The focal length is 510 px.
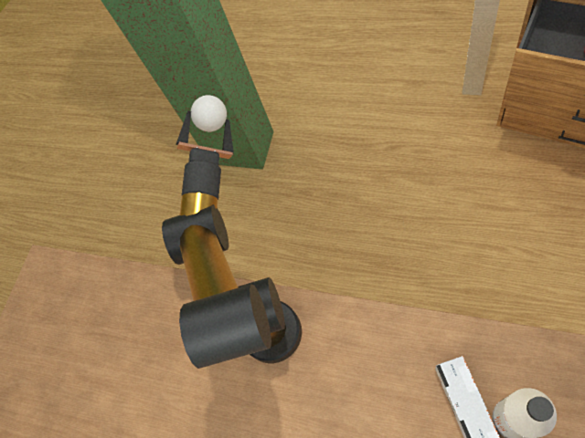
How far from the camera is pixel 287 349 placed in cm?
91.9

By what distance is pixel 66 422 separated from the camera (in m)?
0.981

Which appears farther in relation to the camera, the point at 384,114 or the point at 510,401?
the point at 384,114

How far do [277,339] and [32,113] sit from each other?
7.187 ft

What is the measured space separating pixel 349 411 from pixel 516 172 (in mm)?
1337

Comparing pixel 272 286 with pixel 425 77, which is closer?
pixel 272 286

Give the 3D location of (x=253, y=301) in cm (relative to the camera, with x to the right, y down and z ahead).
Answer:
(-4.9, 10.5, 65.0)

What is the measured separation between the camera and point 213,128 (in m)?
0.990

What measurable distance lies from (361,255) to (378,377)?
39.07 inches

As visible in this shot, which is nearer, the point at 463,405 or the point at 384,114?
the point at 463,405

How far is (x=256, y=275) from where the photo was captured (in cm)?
192.8

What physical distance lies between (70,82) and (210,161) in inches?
77.34

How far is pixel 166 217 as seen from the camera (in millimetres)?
2118

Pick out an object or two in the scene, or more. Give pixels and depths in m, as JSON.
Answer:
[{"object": "ball", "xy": [208, 113], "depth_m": 0.968}, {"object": "bottle", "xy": [525, 414], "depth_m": 0.682}]

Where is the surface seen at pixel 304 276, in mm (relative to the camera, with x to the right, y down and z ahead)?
(46, 214, 1886)

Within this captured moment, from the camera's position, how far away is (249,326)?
2.050 feet

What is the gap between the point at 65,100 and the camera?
2.529 metres

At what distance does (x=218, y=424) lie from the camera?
0.922m
